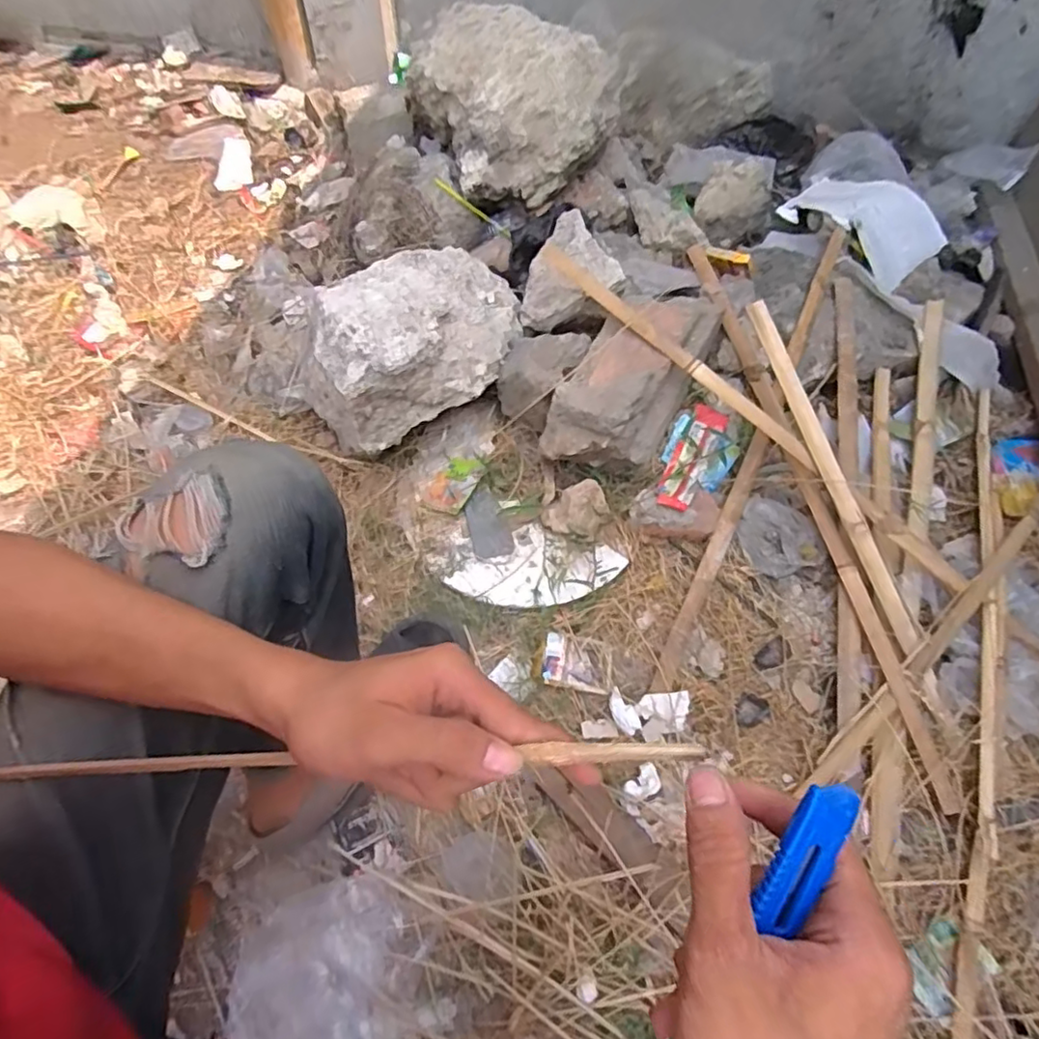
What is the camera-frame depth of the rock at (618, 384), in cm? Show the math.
Opposite edges: (677, 297), (589, 464)
Real size parallel to the image plane ≈ 28.5 cm
Size in the image = √((677 − 589)² + (464 − 297)²) = 189 px
Focal length ≈ 620 px
Distance = focal length × real size / size in the image = 620 × 28.5 / 189 = 93.5 cm
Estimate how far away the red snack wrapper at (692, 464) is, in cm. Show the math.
Opposite edges: (711, 407), (664, 507)
Real size parallel to the image plane ≈ 17.1 cm
Size in the image = √((711 − 664)² + (507 − 407)²) = 110 px
Distance = focal length × real size / size in the image = 620 × 17.1 / 110 = 96.4 cm
